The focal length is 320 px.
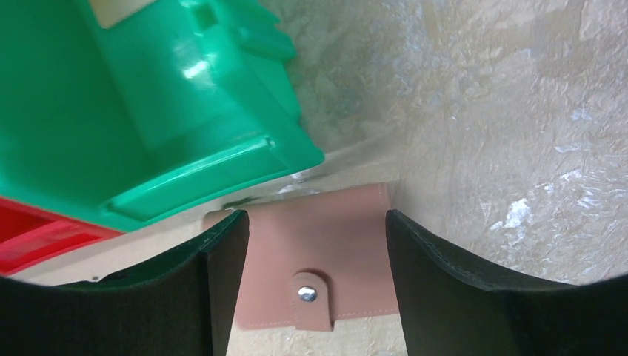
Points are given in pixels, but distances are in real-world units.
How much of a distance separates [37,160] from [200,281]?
0.346 feet

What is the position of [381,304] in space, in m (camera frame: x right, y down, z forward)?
(0.032, 0.063, 0.169)

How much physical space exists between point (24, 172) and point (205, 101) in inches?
3.39

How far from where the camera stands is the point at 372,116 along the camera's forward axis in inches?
6.40

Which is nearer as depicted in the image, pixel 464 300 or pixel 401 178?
pixel 464 300

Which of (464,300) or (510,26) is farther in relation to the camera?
(510,26)

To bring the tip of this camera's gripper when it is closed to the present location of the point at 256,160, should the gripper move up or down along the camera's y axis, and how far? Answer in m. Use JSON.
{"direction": "up", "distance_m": 0.025}

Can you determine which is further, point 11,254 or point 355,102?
point 11,254

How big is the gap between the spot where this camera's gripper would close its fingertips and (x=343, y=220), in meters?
0.019

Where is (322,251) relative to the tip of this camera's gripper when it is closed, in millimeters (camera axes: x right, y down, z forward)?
(3, 20, 19)

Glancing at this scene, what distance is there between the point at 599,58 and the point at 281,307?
0.192m

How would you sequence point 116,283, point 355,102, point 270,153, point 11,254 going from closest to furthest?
1. point 116,283
2. point 270,153
3. point 355,102
4. point 11,254

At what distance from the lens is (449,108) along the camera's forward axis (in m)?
0.153

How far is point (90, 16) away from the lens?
181 millimetres

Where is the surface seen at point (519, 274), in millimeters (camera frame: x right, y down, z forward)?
(48, 22, 77)

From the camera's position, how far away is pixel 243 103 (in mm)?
107

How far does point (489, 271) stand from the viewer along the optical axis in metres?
0.079

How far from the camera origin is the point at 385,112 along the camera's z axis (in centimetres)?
16.1

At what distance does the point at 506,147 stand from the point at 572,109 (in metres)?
0.030

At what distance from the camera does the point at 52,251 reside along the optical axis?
0.636 ft

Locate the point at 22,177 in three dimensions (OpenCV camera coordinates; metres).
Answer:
(-0.120, -0.002, 0.129)

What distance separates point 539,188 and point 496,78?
56 mm

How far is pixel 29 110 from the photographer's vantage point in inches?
5.48

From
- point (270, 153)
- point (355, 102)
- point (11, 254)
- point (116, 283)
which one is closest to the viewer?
point (116, 283)

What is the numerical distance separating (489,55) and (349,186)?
0.090 m

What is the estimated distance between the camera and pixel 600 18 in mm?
131

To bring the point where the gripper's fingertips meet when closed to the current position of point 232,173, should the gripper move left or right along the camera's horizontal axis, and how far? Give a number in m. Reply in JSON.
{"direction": "left", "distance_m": 0.038}
